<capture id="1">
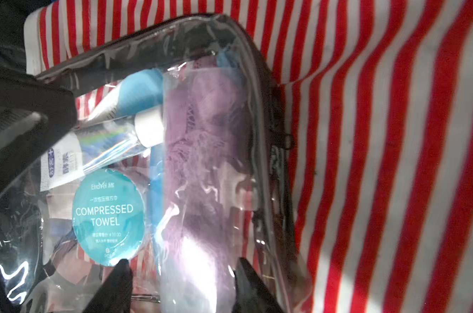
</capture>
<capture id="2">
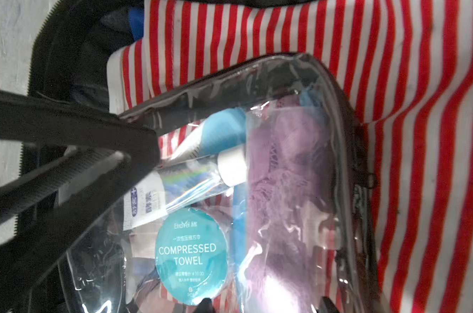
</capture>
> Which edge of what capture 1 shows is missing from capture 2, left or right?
Right
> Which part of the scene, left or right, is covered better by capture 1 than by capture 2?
Right
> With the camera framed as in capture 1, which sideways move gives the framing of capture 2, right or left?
Left
